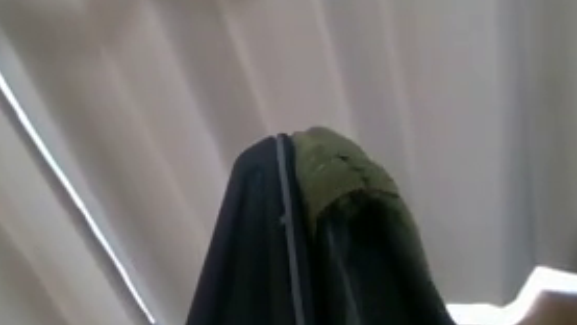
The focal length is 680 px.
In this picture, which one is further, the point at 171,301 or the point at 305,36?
the point at 171,301

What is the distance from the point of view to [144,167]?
884 mm

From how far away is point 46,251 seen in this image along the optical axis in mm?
907

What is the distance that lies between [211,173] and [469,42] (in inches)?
14.80

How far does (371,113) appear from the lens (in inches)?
36.18

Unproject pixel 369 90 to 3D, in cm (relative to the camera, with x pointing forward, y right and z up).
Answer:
(90.0, 10.4, 9.3)

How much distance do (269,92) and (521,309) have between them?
69.0 centimetres

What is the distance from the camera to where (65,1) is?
733 mm

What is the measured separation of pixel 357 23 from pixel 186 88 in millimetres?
222

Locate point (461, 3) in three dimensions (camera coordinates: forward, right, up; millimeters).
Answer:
(864, 212, 196)

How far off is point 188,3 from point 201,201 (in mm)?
285

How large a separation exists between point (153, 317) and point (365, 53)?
498 mm

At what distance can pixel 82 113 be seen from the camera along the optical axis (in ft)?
2.624

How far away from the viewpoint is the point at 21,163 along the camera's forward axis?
80.3 centimetres

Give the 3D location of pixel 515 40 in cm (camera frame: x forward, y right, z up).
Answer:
(91.3, 29.4, 15.8)

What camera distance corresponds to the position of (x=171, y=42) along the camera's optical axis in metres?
0.767

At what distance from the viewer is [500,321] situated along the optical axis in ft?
4.117

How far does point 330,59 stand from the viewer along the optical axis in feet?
2.755

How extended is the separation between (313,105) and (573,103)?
0.399m
